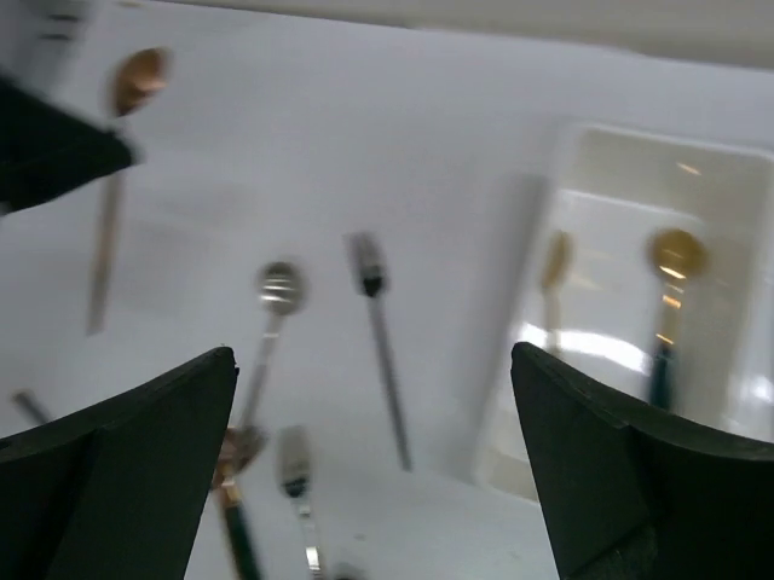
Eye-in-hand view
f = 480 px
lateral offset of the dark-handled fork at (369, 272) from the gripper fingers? left 12 millimetres
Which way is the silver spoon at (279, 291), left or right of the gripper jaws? left
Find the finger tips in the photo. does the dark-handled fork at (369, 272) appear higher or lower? higher
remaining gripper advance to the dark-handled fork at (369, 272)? 220 millimetres
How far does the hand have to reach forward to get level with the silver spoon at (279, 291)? 206 millimetres
